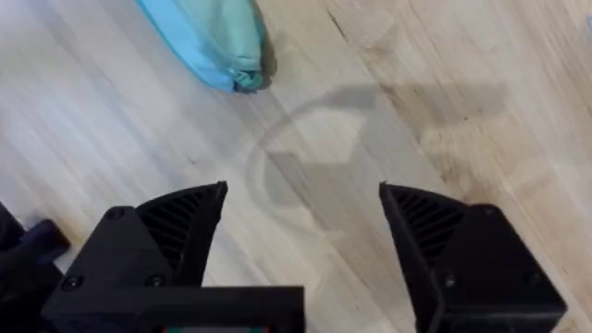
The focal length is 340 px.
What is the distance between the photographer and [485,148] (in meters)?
0.34

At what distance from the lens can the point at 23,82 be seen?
1.247 ft

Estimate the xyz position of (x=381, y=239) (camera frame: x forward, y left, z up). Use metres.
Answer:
(0.371, -0.089, -0.085)

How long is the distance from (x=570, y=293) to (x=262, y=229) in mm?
338

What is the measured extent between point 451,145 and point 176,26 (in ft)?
0.92

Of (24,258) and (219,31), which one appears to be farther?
(24,258)

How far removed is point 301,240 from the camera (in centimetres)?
38.3

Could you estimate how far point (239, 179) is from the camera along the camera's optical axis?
0.38 metres

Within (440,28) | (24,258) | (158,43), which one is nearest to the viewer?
(440,28)

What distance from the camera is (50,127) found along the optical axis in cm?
38.9

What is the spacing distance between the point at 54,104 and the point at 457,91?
1.423 feet

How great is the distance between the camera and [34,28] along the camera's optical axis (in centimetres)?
36.4

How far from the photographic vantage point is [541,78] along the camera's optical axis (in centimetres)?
31.6

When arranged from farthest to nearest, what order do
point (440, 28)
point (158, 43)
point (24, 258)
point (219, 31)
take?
1. point (24, 258)
2. point (158, 43)
3. point (440, 28)
4. point (219, 31)

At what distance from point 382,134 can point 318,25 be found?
125 millimetres

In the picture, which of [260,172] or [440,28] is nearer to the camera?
[440,28]

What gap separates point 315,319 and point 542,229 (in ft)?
0.87

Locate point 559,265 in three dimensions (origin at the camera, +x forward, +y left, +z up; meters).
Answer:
(0.355, -0.272, -0.109)

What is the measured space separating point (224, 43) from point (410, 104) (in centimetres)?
18.5

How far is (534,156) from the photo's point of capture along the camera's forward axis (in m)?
0.33

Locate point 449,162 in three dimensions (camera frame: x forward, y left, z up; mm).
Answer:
(344, -151, -1)

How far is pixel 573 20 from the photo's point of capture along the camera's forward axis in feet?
0.99

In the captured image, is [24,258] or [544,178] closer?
[544,178]
